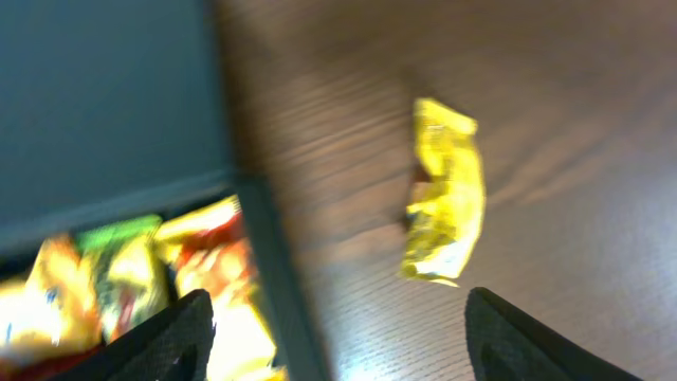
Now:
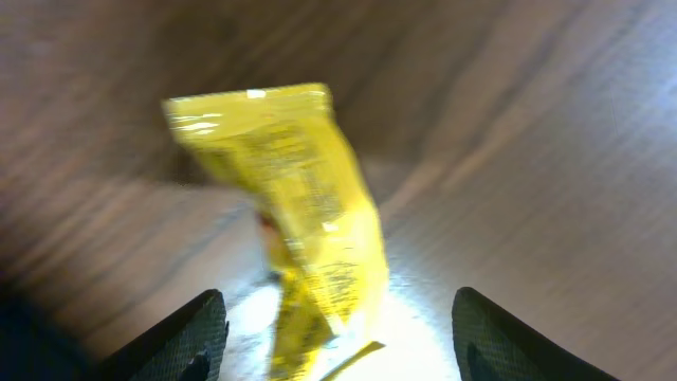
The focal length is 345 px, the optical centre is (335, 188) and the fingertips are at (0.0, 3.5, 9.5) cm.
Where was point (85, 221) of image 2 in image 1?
[317, 148]
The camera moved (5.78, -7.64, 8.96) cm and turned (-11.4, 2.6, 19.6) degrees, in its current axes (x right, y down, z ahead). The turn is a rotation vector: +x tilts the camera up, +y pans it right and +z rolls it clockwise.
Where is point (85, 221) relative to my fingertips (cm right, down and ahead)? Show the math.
Same point in image 1: (317, 148)
Lens distortion: small
With the camera's turn undone = (317, 148) rotated by (11.4, -2.6, -19.6) degrees = (275, 89)
Shift in x = 275 - 85 = 190 px
Pixels from centre = 275 - 335 = -60 px
Depth = (focal length * move right - pixels from centre * move ahead) / shift = (345 * 5.78 - (-60) * 8.96) / 190 = (1994.1 - (-537.6)) / 190 = 2531.7 / 190 = 13.3 cm
Right of the camera: about -9.8 cm
Down from the camera: about 1.3 cm
Offset = (right, down, depth) - fingertips = (-9.8, 1.3, 13.3) - (0.0, 3.5, 9.5) = (-9.8, -2.2, 3.8) cm
Is that point where the fingertips would close? no
